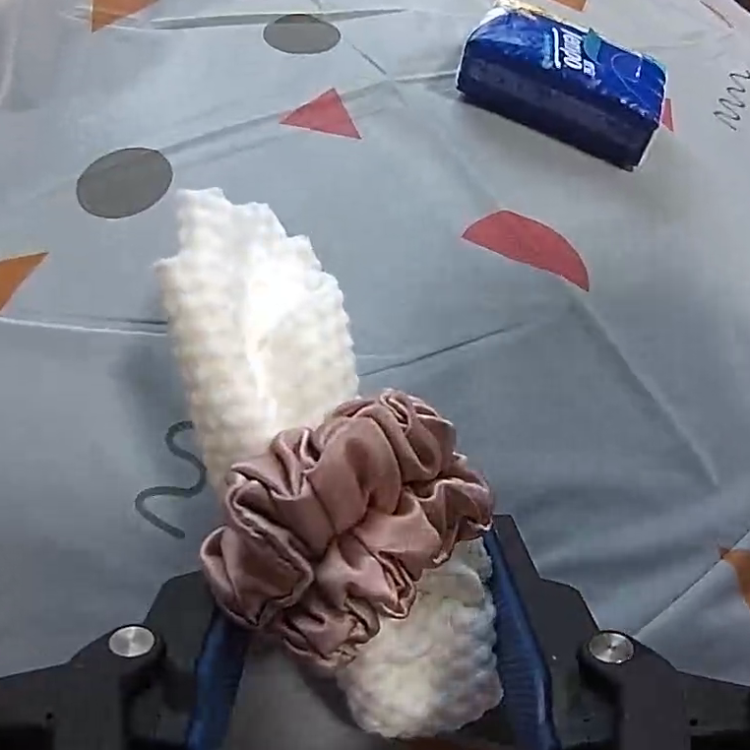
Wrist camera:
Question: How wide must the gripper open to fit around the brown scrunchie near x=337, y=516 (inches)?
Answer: 1.4 inches.

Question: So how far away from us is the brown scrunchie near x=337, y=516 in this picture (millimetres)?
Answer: 90 millimetres.

